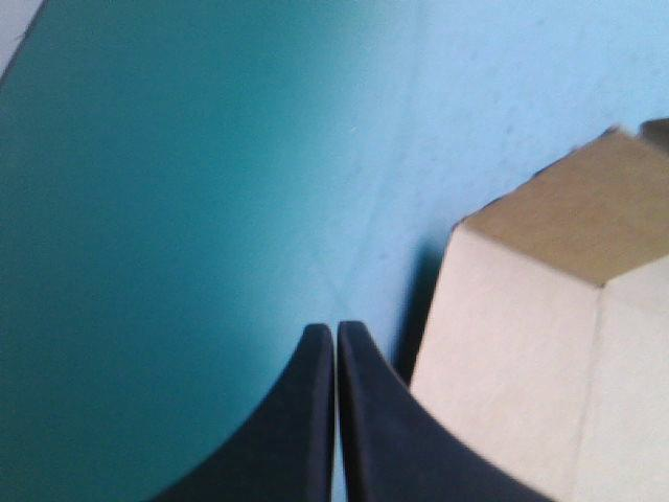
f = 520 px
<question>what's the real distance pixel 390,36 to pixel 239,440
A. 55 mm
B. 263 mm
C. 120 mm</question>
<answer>B</answer>
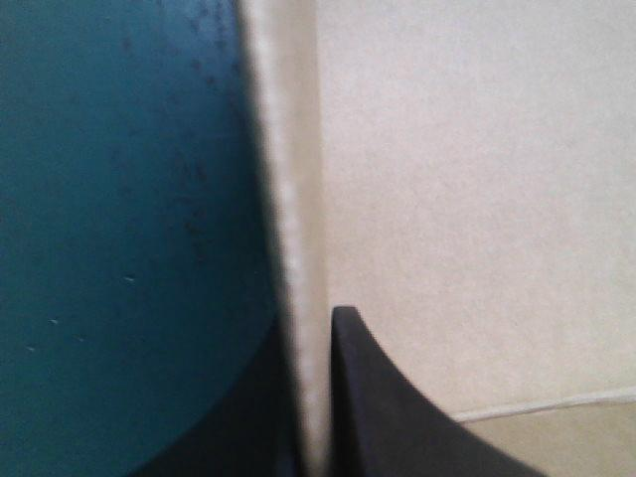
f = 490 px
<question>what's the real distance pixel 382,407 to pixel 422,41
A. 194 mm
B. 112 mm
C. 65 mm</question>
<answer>B</answer>
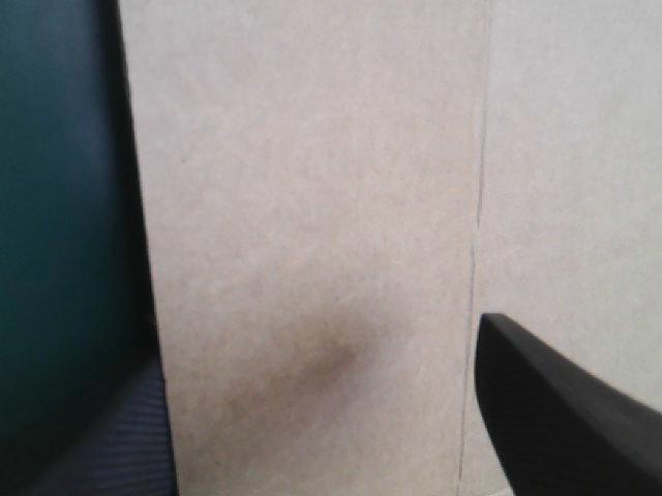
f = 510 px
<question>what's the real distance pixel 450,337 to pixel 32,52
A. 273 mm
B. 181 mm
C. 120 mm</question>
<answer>C</answer>
